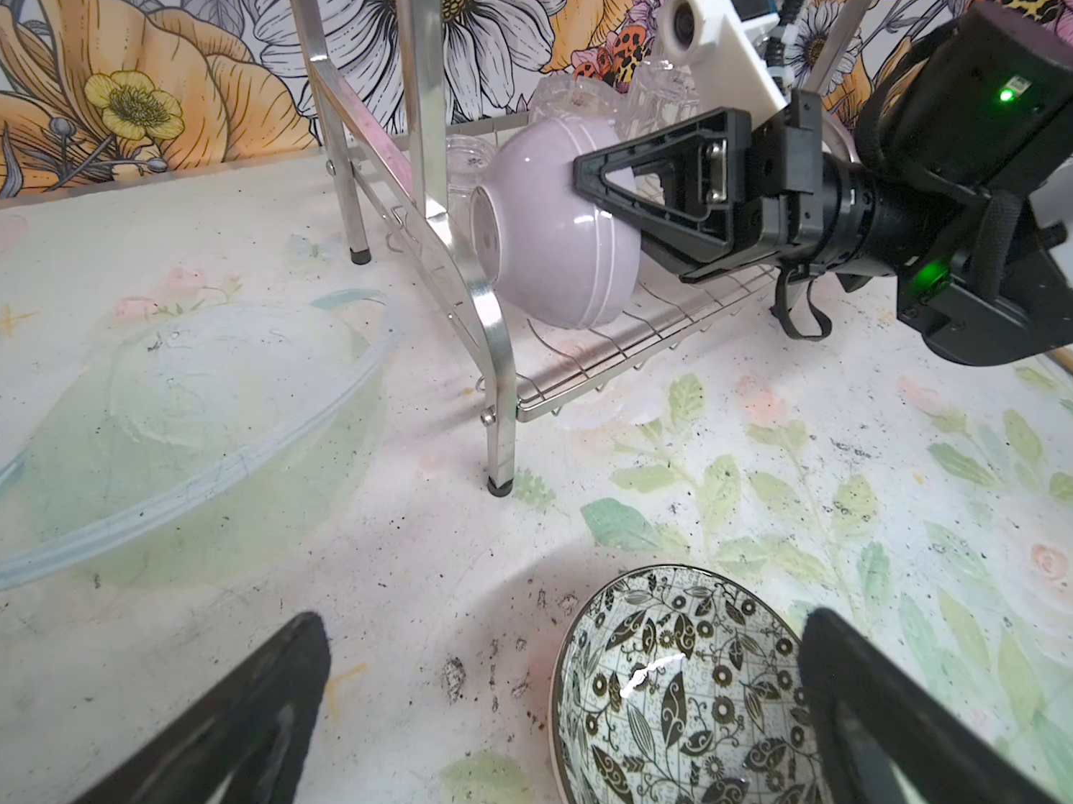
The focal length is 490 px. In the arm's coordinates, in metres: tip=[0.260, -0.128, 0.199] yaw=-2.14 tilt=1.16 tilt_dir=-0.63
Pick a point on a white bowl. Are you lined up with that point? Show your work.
White bowl: pixel (558, 253)
Going straight down, the gripper lands at: (509, 738)
Offset right in the image ~ 0.005 m
Offset up in the image ~ 0.174 m
Image right, in the arm's axes = (cos(yaw), sin(yaw)) = (cos(-2.14), sin(-2.14)) = (-0.539, -0.842)
Image up, in the arm's axes = (-sin(yaw), cos(yaw)) = (0.842, -0.539)
Move = offset right * image right + offset up * image up = 0.005 * (-0.539, -0.842) + 0.174 * (0.842, -0.539) = (0.144, -0.098) m
Target = tip + move = (0.260, -0.128) + (0.144, -0.098) = (0.404, -0.226) m
Length of the move = sqrt(0.144**2 + (-0.098)**2) = 0.174 m
Lined up (within 0.02 m)? 0.174 >= 0.02, so no
